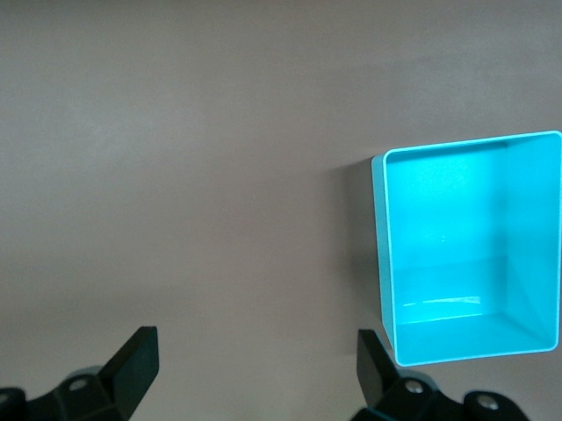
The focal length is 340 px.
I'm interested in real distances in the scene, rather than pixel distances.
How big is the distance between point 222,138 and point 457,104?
1.239ft

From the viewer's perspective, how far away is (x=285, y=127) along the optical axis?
540 mm

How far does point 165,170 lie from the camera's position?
1.807 ft

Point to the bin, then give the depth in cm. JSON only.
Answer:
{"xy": [385, 263], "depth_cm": 52.7}

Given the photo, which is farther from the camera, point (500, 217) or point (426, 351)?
point (500, 217)

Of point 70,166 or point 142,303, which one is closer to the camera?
point 70,166

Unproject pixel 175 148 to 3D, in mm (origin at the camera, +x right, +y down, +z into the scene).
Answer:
(-173, -102, 545)

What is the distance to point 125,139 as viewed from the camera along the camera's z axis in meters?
0.542

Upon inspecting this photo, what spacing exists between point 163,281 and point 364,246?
0.350m

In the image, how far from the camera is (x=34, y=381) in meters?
0.617

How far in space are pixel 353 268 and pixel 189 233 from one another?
285 millimetres

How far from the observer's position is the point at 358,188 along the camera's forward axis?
55.8cm

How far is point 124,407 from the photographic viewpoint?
0.118 meters

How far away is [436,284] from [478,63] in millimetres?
366

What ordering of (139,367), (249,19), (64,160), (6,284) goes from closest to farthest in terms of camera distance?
1. (139,367)
2. (249,19)
3. (64,160)
4. (6,284)

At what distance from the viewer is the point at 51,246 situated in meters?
0.572

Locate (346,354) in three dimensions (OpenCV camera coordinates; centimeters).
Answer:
(11.4, 25.9, 61.1)

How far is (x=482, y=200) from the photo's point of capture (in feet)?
1.847
